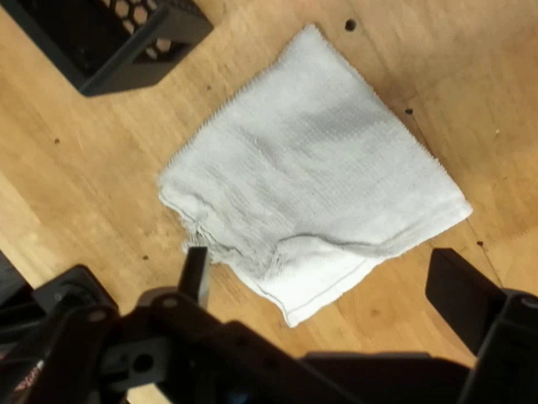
- Tell me the width of the white towel at [304, 184] in the real world. Tell me briefly.
- Something like 8.1 in.
- Find the distance between the white towel at [304, 184] and the camera. Tell me briefly.
- About 15.0 in from the camera.
